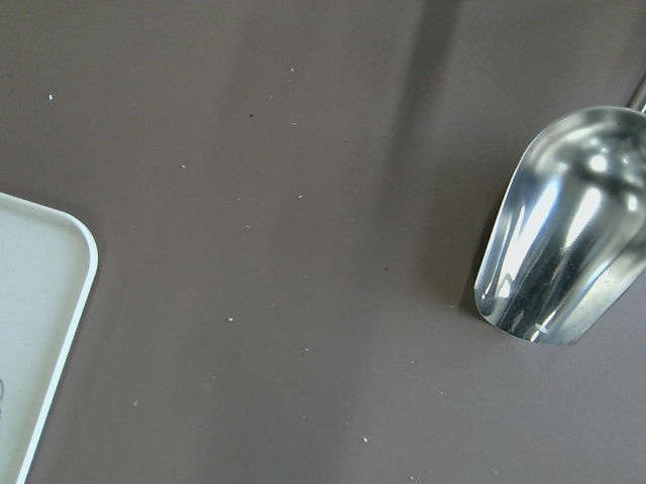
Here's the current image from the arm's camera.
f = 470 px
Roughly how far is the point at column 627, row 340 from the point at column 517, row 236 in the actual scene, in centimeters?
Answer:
10.2 cm
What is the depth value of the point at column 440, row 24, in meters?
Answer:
0.329 m
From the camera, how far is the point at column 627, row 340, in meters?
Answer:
0.299 m
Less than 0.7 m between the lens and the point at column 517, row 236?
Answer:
yes
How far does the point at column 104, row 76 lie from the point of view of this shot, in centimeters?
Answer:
34.1 cm
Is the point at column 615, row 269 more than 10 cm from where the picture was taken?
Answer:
yes
